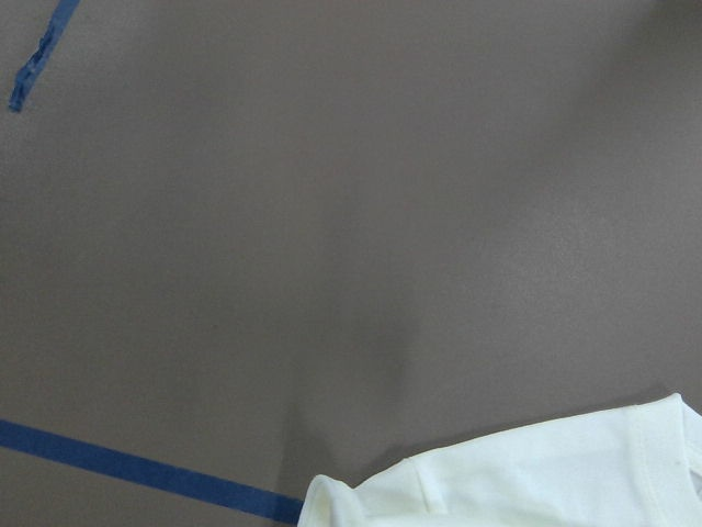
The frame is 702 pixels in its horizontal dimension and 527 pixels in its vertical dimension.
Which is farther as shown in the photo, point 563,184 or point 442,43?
point 442,43

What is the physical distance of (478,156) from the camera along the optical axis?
0.902 ft

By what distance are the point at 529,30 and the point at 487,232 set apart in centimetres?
13.7

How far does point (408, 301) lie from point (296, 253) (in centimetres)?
5.9

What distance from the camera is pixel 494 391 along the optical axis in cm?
23.6

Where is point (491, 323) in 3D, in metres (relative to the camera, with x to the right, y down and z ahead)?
(0.068, 0.027, 0.246)

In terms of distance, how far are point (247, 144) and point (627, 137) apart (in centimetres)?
21.2

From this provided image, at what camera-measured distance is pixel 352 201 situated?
0.260 m

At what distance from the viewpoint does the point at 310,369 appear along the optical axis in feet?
0.759

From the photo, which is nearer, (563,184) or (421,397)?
(421,397)

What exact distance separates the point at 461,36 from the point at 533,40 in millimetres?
44

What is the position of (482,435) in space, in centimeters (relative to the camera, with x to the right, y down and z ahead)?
(5.9, 7.6, 22.9)

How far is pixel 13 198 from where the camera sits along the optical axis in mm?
244

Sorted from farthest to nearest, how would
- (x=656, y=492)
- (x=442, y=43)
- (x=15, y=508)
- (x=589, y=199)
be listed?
(x=442, y=43) → (x=589, y=199) → (x=656, y=492) → (x=15, y=508)

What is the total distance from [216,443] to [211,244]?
0.091m

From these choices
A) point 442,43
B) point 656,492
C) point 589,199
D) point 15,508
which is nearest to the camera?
point 15,508

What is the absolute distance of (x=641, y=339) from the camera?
0.251 meters

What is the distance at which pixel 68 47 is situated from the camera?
0.272 meters

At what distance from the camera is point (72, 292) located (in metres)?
0.232

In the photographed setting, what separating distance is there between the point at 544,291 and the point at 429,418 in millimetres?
86

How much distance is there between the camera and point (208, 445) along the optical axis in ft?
0.713

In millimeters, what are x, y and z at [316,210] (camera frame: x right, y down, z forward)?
(-18, -28, 256)

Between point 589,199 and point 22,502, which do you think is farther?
point 589,199
